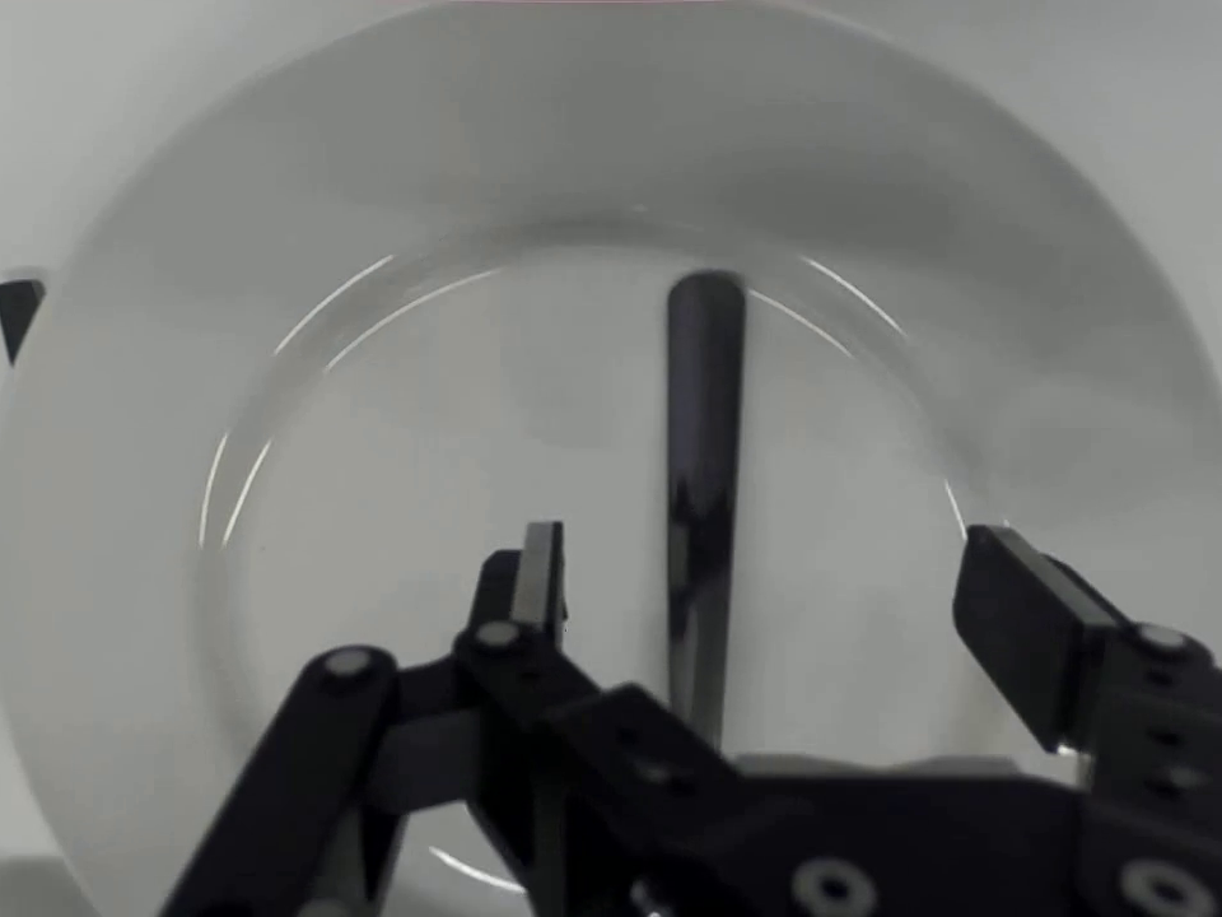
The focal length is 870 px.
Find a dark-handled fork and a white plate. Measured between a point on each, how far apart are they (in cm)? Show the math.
Dark-handled fork: at (708, 408), depth ≈ 18.8 cm
White plate: at (158, 420), depth ≈ 19.0 cm
Gap across the image ≈ 12.0 cm
Depth gap = 19.0 − 18.8 = 0.2 cm
Distance = √(gap across the image² + depth gap²) = √(12.0² + 0.2²) = 12.0 cm
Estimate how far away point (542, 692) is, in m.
0.105
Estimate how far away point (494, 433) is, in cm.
19.4
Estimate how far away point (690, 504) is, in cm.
19.3
